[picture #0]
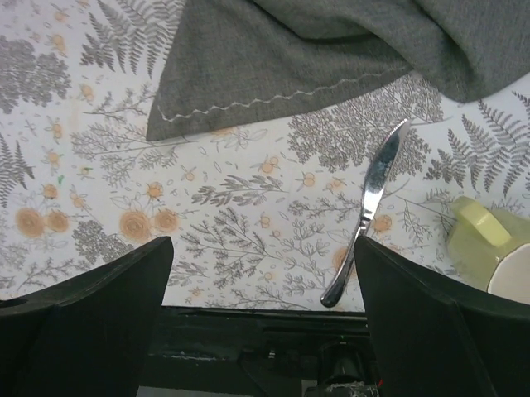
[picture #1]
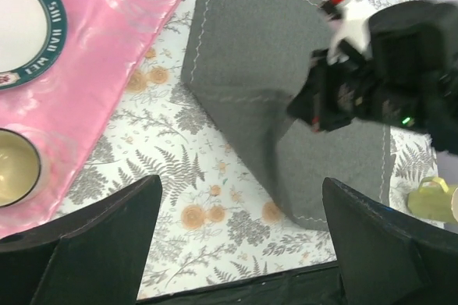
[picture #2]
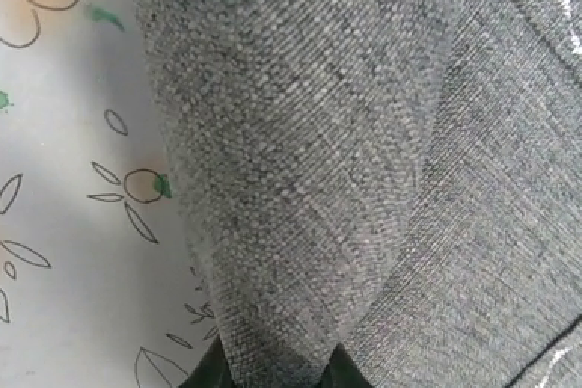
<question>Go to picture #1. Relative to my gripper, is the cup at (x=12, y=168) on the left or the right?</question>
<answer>Confirmed: left.</answer>
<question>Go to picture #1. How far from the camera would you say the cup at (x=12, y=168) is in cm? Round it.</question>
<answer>Estimated at 40cm.</answer>
